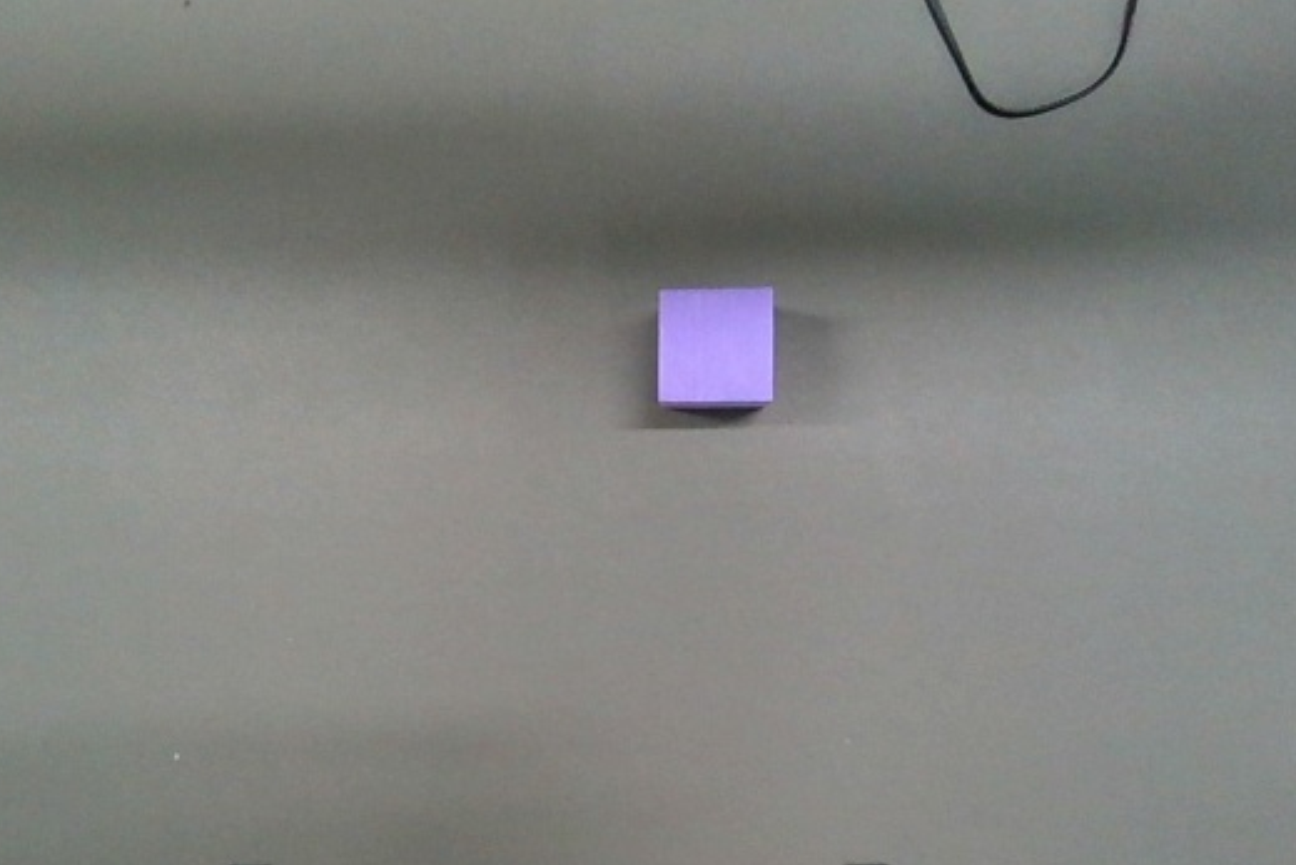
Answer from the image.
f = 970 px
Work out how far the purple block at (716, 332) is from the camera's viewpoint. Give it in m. 0.517 meters
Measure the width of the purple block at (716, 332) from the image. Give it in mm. 61 millimeters
